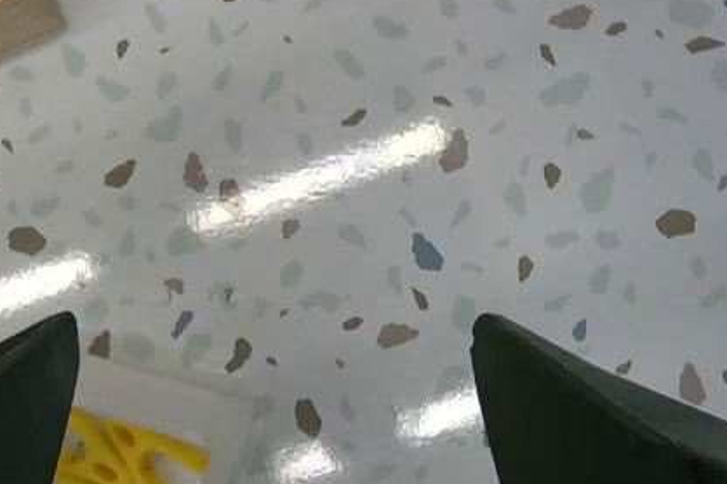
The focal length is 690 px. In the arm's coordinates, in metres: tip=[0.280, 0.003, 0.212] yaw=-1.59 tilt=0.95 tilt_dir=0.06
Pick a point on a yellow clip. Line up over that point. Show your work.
Yellow clip: pixel (136, 443)
Spot straight below the gripper: (321, 311)
Offset right in the picture: about -0.092 m
Offset up in the picture: about -0.065 m
Picture right, in the arm's axes = (cos(yaw), sin(yaw)) = (cos(-1.59), sin(-1.59)) = (-0.019, -1.000)
Picture up, in the arm's axes = (-sin(yaw), cos(yaw)) = (1.000, -0.019)
Move = offset right * picture right + offset up * picture up = -0.092 * (-0.019, -1.000) + (-0.065) * (1.000, -0.019) = (-0.063, 0.093) m
New position = tip + move = (0.280, 0.003) + (-0.063, 0.093) = (0.217, 0.096) m
Length of the move = sqrt((-0.063)^2 + 0.093^2) = 0.112 m
Lined up to begin with (within 0.02 m)? 0.112 >= 0.02, so no
